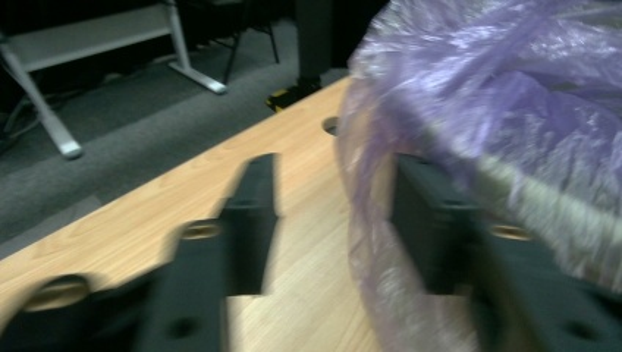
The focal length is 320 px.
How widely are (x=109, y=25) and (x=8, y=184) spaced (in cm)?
86.5

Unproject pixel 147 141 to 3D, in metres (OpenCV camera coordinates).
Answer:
(-0.746, -0.158, 1.445)

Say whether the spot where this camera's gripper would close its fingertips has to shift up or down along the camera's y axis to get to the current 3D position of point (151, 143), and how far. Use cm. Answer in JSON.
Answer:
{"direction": "up", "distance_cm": 15.8}

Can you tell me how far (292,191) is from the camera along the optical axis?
13.75 inches

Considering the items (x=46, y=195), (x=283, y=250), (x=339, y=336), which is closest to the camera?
(x=339, y=336)

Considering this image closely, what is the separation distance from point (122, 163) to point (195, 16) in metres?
1.126

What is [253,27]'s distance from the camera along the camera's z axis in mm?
2353

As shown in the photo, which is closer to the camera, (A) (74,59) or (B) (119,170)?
(B) (119,170)

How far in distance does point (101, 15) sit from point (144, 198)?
1.736 m

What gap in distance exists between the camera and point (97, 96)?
1.707 m

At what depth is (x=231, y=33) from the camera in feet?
7.284

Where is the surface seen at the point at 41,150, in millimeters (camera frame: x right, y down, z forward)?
(-1170, -113, 1371)

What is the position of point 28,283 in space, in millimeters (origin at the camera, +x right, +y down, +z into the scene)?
(-235, 90, 263)

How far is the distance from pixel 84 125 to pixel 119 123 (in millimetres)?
158

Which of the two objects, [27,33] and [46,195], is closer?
[46,195]

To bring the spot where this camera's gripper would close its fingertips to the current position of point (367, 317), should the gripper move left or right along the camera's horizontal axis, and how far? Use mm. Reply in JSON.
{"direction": "right", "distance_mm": 35}

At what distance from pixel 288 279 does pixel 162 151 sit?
130.5 centimetres

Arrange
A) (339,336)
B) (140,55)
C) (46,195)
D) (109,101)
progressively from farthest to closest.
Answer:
(140,55)
(109,101)
(46,195)
(339,336)

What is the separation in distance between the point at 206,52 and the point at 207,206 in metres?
2.090

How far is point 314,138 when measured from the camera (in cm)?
42.2

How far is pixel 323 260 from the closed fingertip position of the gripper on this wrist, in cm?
18.6

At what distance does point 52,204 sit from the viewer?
116.0cm

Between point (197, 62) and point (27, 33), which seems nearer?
point (27, 33)

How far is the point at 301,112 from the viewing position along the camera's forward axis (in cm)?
47.1

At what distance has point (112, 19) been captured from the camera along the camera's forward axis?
5.132 feet

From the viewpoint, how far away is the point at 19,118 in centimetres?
148.6

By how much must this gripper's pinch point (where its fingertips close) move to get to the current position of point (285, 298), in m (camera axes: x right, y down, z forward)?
(-0.031, 0.092, 0.146)
